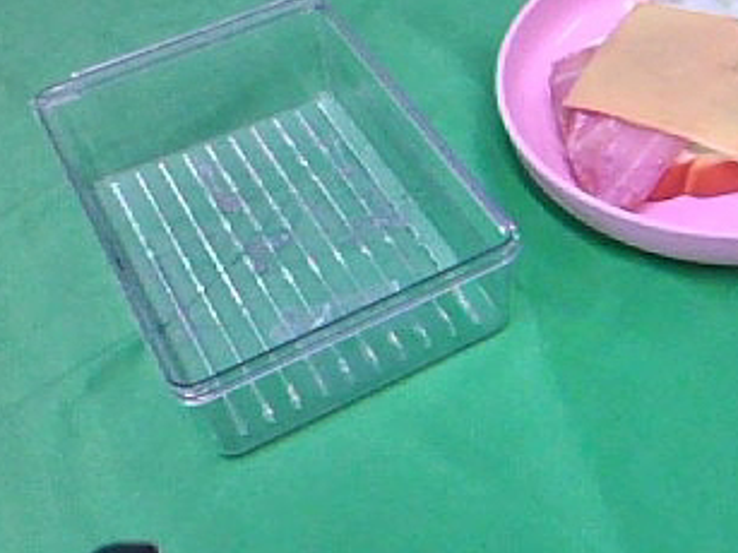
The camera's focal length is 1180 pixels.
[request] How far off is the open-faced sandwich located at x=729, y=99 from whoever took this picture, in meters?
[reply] 0.485
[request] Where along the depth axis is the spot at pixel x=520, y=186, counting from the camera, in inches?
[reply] 20.1
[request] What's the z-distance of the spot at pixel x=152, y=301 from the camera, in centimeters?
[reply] 49.7
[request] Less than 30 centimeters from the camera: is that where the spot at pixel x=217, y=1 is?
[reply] no
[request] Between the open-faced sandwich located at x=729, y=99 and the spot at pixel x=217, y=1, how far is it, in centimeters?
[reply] 28.3
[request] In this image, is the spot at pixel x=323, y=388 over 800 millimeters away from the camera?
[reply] no
